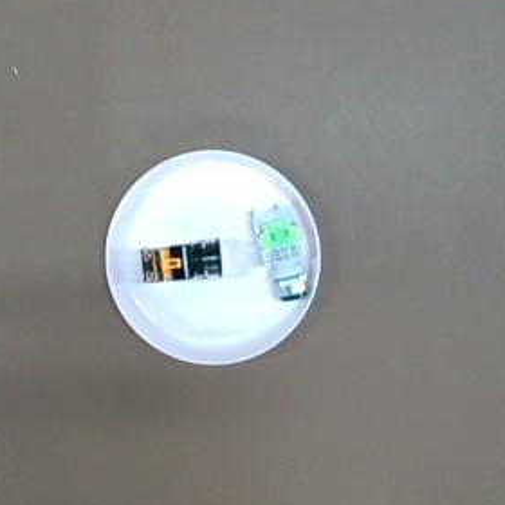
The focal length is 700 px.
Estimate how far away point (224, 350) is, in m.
0.61
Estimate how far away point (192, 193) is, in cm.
60.4
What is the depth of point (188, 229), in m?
0.61
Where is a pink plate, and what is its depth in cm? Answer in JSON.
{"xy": [186, 329], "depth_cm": 61.9}
